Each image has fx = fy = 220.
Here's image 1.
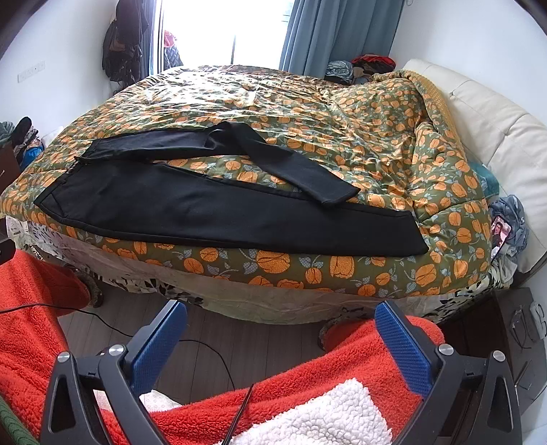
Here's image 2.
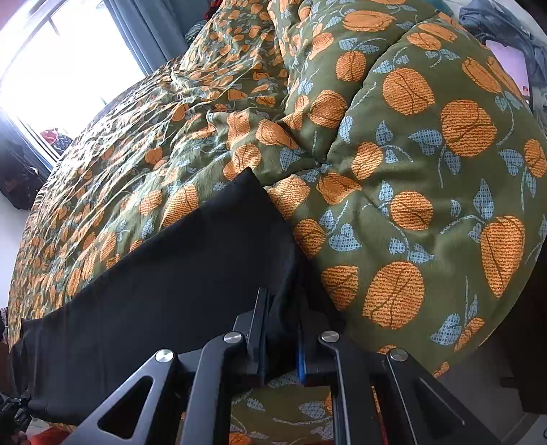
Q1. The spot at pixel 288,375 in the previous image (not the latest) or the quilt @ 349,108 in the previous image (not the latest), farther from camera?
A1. For the spot at pixel 288,375 in the previous image (not the latest) versus the quilt @ 349,108 in the previous image (not the latest), the deeper object is the quilt @ 349,108 in the previous image (not the latest).

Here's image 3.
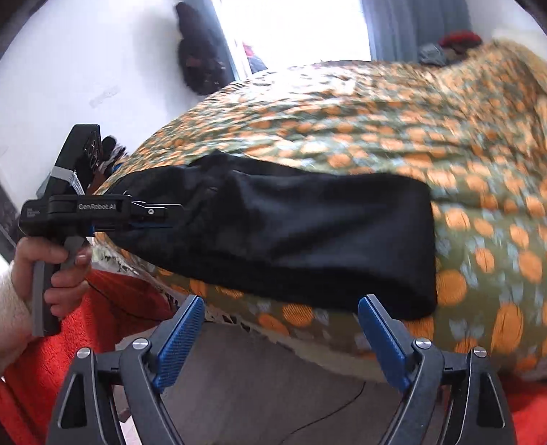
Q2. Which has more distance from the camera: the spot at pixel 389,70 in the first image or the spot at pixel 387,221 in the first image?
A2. Comparing the spot at pixel 389,70 in the first image and the spot at pixel 387,221 in the first image, the more distant object is the spot at pixel 389,70 in the first image.

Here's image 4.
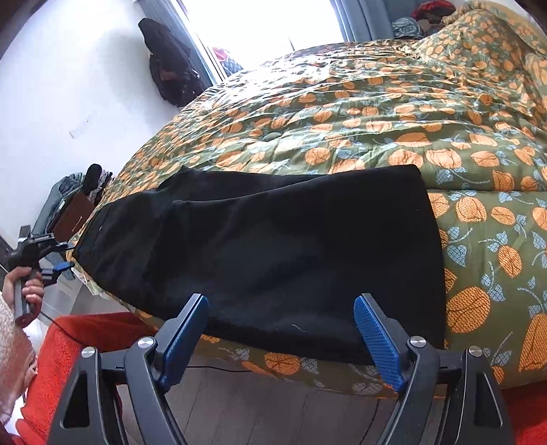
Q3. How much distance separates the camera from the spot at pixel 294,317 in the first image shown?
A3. From where the picture was taken, the spot at pixel 294,317 in the first image shown is about 47.2 centimeters away.

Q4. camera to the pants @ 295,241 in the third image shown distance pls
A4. The pants @ 295,241 in the third image shown is at a depth of 20.2 centimeters.

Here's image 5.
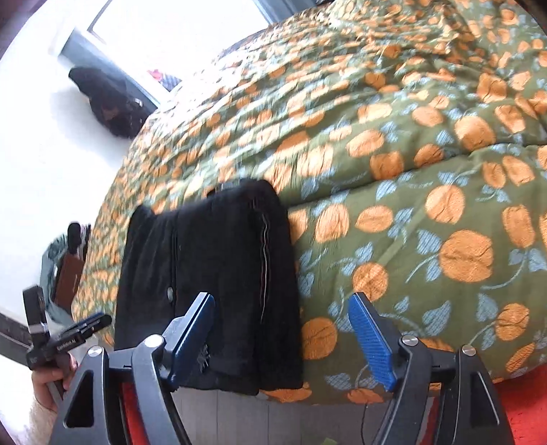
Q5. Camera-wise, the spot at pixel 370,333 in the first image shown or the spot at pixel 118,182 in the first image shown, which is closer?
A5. Comparing the spot at pixel 370,333 in the first image shown with the spot at pixel 118,182 in the first image shown, the nearer to the camera is the spot at pixel 370,333 in the first image shown.

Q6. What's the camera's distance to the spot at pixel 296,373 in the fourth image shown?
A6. Relative to the camera, the spot at pixel 296,373 in the fourth image shown sits at a depth of 13.9 centimeters.

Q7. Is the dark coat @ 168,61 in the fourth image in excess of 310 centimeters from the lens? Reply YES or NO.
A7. NO.

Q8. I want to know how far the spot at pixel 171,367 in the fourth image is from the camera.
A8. The z-distance from the camera to the spot at pixel 171,367 in the fourth image is 6.2 centimeters.

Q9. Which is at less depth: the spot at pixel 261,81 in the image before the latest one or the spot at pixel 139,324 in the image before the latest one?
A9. Of the spot at pixel 261,81 in the image before the latest one and the spot at pixel 139,324 in the image before the latest one, nearest the camera position is the spot at pixel 139,324 in the image before the latest one.

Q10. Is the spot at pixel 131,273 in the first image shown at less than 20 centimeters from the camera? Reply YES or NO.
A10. NO.

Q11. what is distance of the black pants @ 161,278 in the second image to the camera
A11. The black pants @ 161,278 in the second image sits 14.5 centimeters from the camera.

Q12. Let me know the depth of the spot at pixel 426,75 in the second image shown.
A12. The depth of the spot at pixel 426,75 in the second image shown is 9.5 centimeters.

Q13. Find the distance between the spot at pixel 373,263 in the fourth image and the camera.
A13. The estimated depth of the spot at pixel 373,263 in the fourth image from the camera is 13.9 centimeters.

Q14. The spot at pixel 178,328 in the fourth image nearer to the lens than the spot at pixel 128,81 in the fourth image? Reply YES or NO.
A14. YES.

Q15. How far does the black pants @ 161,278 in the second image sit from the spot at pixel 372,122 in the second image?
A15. The Euclidean distance from the spot at pixel 372,122 in the second image to the black pants @ 161,278 in the second image measures 18.6 centimeters.

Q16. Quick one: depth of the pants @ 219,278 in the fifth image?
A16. From the lens, the pants @ 219,278 in the fifth image is about 17.6 centimeters away.

